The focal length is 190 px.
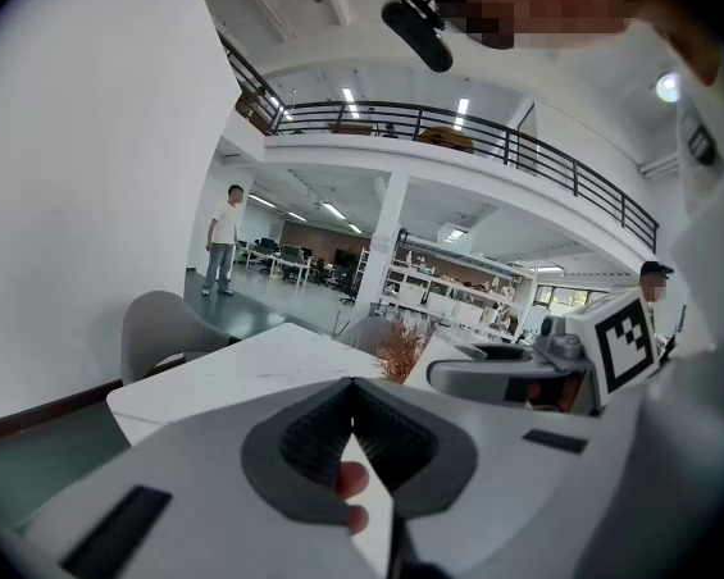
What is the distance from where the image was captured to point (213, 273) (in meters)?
2.522

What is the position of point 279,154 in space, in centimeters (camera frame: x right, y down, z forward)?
(-130.7, -219.5, 257.6)

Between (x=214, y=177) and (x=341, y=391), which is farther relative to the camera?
(x=214, y=177)

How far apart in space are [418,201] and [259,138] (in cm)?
307.3

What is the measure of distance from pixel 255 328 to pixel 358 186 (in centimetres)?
319.2

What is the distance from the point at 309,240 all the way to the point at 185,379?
18.302 feet

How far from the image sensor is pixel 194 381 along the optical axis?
31.6 centimetres

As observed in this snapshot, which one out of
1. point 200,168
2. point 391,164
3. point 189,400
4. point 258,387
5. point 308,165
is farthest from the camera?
point 308,165

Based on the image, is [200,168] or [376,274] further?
[376,274]

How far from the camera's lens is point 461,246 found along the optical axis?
2308 mm

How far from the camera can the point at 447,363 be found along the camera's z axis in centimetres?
14.7

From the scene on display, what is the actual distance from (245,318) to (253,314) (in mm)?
213

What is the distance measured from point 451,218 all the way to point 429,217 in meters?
0.524

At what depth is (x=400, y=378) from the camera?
38.8 cm

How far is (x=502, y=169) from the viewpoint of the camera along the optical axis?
1882 mm

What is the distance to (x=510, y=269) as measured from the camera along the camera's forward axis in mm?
2149

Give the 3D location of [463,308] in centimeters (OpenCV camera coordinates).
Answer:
(131.4, 24.7, 238.3)

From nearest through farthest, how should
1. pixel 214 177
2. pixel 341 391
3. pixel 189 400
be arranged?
pixel 341 391
pixel 189 400
pixel 214 177

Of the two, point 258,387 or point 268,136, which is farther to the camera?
point 268,136

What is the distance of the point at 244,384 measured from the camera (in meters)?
0.379

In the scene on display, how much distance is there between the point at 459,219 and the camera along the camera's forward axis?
3712mm

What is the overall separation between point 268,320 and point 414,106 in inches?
153.26

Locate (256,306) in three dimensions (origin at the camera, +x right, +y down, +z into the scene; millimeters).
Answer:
(-1683, 290, 2862)
